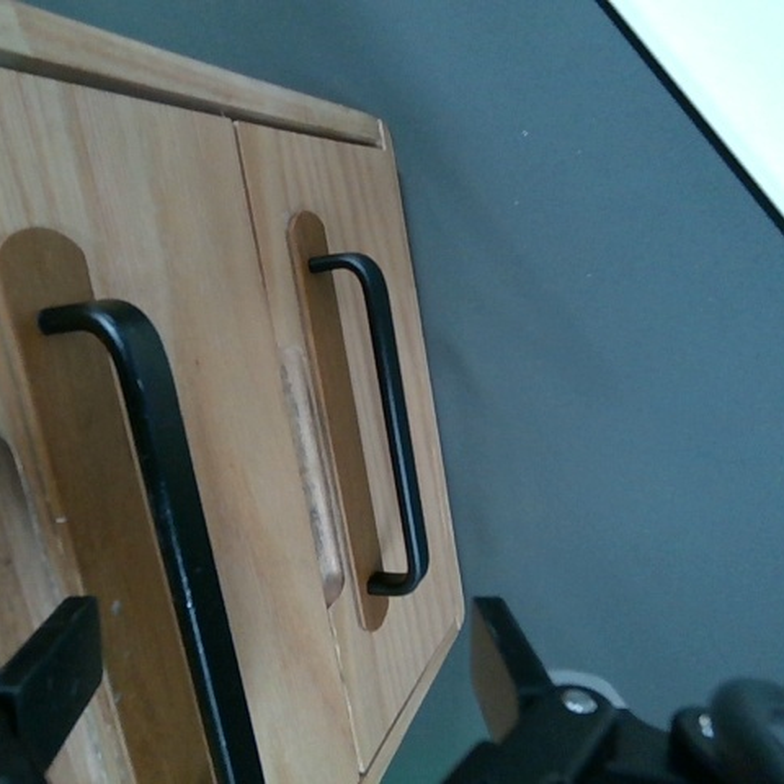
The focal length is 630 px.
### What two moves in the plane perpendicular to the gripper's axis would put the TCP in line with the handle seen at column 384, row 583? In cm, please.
4.2 to the right and 6.2 down

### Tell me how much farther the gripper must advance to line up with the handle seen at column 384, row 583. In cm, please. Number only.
15.1

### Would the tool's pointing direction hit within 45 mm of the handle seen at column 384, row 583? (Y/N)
N

